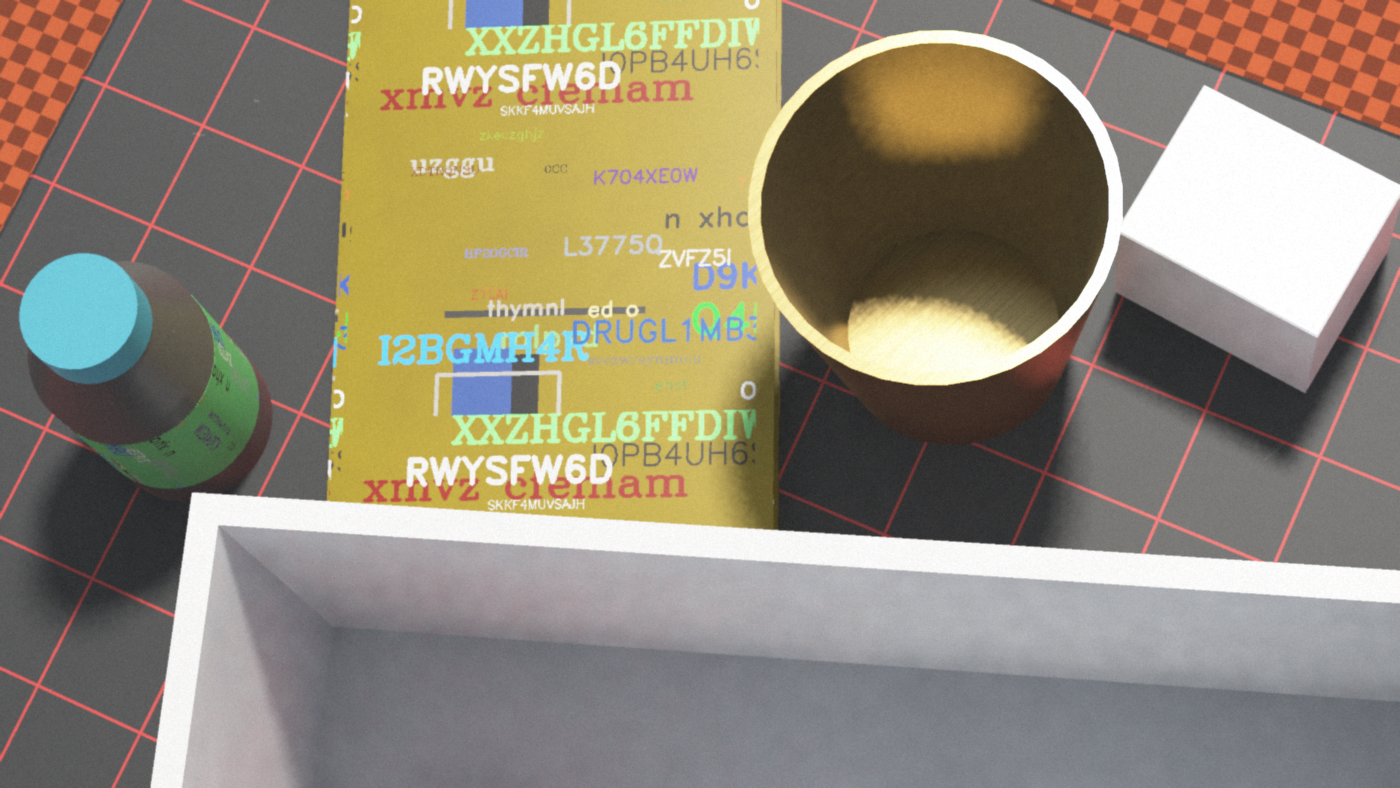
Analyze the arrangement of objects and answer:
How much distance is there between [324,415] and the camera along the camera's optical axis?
0.880 metres

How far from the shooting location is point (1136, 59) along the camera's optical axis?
88.0 centimetres

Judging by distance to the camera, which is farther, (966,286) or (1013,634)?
(966,286)

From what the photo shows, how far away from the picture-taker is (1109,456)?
85.0 cm

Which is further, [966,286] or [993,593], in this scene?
[966,286]

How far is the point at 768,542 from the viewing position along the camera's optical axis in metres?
0.731

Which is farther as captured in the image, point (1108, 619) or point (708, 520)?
point (708, 520)

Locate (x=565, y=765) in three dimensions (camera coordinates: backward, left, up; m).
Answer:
(-0.842, 0.035, -0.098)

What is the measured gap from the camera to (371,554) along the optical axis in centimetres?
76.4

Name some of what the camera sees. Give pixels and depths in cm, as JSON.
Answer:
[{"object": "bottle", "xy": [144, 375], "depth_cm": 80.0}]

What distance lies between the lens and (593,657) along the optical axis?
0.849 meters

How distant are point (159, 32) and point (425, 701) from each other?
214mm

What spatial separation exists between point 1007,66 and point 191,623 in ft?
0.778

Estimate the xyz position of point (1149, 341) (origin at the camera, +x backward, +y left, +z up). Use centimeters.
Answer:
(-85.7, -12.1, 1.4)

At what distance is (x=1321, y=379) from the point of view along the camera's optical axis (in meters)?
0.849

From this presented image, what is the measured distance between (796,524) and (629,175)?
10.6cm

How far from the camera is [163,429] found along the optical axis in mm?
817

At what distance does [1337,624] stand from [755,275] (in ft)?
0.655
